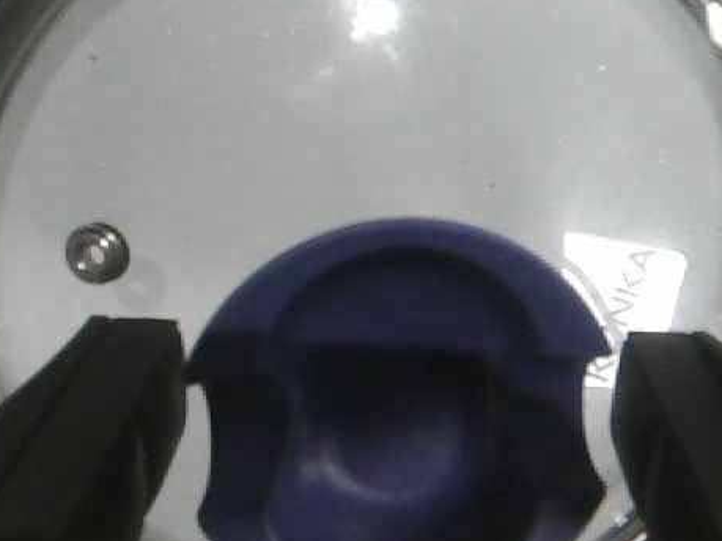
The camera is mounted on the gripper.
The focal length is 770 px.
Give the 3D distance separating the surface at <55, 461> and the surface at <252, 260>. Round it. 0.08 m
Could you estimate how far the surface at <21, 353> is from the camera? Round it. 0.16 m
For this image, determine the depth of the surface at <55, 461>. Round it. 0.08 m
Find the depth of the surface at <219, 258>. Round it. 0.16 m
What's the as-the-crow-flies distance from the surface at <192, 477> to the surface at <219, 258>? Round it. 0.05 m
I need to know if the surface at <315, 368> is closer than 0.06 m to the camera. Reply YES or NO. NO
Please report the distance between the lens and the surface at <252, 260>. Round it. 0.16 m
